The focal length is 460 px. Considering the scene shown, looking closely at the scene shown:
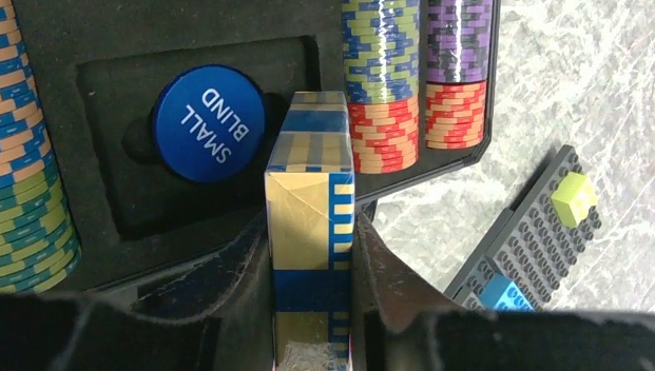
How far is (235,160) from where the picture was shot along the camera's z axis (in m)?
0.198

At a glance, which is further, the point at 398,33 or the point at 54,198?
the point at 398,33

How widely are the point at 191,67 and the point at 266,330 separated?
11.0 cm

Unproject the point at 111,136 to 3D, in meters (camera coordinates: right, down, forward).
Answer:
(-0.079, -0.018, 0.166)

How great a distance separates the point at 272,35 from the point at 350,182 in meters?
0.091

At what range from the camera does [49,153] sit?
14.4cm

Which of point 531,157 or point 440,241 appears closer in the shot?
point 440,241

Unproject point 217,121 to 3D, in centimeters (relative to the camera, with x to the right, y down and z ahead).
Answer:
(-4.5, -2.7, 18.8)

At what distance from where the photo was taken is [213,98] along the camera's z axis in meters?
0.184

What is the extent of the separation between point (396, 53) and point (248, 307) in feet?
0.456

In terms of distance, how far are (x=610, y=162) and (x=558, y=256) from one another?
0.142 meters

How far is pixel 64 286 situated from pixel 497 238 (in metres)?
0.328

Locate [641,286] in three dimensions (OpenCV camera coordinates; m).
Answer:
(0.479, 0.153, 0.683)

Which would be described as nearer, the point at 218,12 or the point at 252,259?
the point at 252,259

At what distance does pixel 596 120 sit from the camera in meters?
0.451

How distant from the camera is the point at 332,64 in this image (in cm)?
19.5

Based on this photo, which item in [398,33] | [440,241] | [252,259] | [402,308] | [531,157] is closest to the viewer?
[402,308]

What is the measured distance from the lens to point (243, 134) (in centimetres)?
19.7

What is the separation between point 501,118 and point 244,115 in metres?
0.243

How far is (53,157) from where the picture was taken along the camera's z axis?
0.146 m

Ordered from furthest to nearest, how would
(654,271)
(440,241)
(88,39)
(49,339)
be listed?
1. (654,271)
2. (440,241)
3. (88,39)
4. (49,339)

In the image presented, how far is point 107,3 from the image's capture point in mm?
142

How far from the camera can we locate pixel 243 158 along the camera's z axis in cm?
20.0
